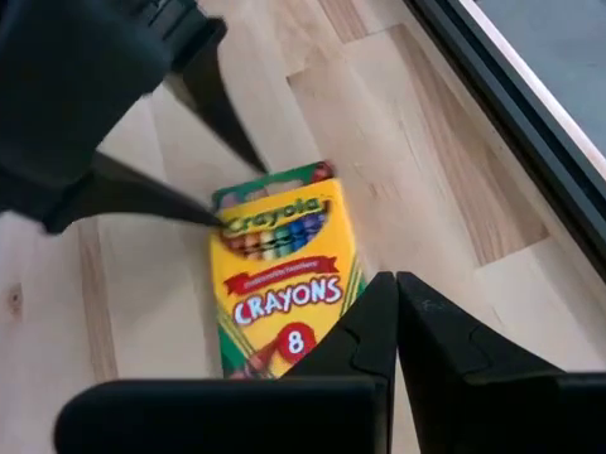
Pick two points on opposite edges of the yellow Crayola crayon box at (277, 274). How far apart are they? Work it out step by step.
Physical size ≈ 7.2 cm
Edge pixels: (214, 289), (356, 256)
Size in pixels = √((356 - 214)² + (289 - 256)²) = 146 px
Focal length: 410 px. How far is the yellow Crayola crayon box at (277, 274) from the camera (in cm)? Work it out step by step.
Distance from the camera = focal length × physical size / size in pixels = 410 × 7.2 / 146 = 20.2 cm
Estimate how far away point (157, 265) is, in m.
0.22
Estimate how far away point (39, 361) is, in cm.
20.1
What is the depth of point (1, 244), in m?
0.23
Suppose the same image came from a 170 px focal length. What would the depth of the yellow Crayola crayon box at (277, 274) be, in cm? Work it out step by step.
Distance from the camera = focal length × physical size / size in pixels = 170 × 7.2 / 146 = 8.4 cm
